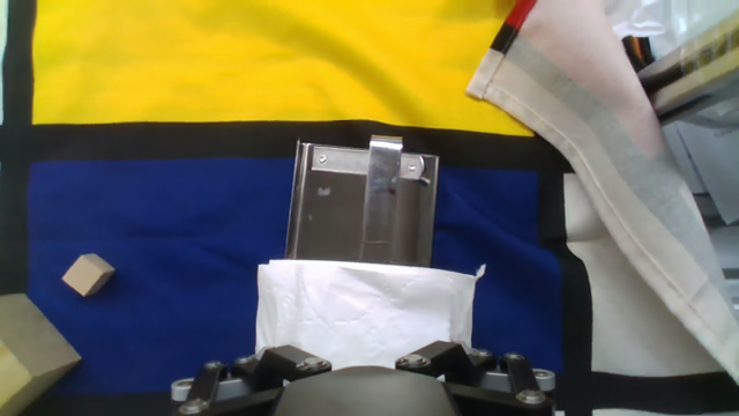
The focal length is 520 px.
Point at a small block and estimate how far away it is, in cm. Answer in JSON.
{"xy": [90, 270], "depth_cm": 33.8}
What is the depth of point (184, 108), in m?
0.371
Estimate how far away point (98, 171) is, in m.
0.363
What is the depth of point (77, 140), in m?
0.364
